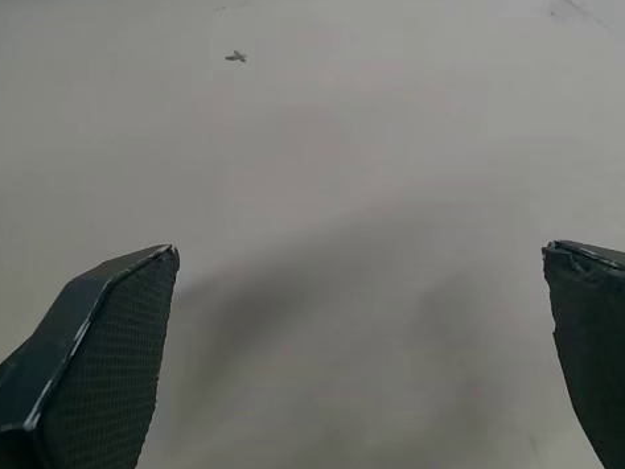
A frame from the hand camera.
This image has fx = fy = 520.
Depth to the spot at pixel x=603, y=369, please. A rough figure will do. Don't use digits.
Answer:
eight centimetres
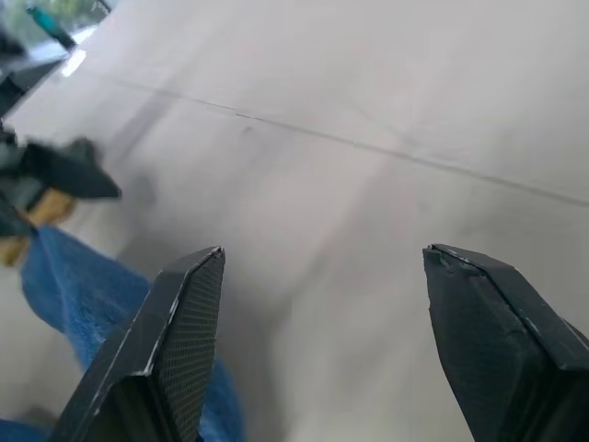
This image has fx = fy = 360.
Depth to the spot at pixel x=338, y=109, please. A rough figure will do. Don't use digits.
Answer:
twenty-two centimetres
